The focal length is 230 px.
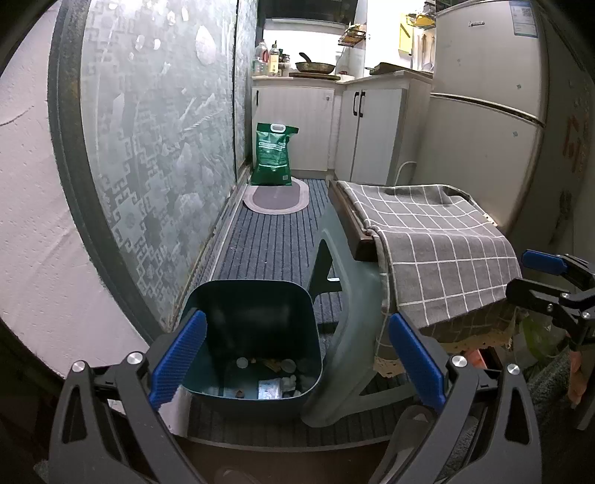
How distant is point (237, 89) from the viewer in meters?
1.062

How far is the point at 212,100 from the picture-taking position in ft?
2.082

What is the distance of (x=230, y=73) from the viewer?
0.751 meters

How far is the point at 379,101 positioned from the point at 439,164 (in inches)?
16.13

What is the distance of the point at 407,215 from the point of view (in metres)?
0.314

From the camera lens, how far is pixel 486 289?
0.700 ft

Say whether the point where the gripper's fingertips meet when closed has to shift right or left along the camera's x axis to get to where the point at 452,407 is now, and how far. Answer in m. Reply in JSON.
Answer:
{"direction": "right", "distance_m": 0.047}

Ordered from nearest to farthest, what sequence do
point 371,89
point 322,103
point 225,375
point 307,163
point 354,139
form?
point 225,375
point 371,89
point 354,139
point 322,103
point 307,163

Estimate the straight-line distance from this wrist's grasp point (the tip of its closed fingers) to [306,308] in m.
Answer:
0.280

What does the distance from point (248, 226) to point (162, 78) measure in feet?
2.643

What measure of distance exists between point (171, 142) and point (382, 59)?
144.6cm

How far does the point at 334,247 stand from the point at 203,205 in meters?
0.531

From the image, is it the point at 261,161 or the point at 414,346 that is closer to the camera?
the point at 414,346

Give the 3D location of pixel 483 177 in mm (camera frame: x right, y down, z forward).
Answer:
(393, -145, 340)

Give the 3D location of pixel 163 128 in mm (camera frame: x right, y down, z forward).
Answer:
(-284, -254, 383)

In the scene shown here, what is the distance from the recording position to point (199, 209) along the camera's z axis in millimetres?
670

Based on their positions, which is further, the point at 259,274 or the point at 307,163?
the point at 307,163

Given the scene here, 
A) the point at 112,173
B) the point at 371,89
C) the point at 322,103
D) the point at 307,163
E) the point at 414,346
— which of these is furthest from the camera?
the point at 307,163

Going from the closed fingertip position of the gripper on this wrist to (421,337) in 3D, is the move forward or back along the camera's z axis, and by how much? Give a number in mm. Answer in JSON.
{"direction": "back", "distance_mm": 49}

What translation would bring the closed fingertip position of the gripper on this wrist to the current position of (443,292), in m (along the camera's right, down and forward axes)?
(0.160, 0.015, 0.076)

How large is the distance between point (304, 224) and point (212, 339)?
774 millimetres

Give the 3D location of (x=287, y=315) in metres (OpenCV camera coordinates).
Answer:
(-0.017, 0.141, 0.453)

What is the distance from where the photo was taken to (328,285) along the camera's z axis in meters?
0.599

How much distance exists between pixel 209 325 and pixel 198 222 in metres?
0.351

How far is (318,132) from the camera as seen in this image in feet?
4.595

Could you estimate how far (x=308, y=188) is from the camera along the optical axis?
1.467 metres

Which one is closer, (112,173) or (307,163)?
(112,173)
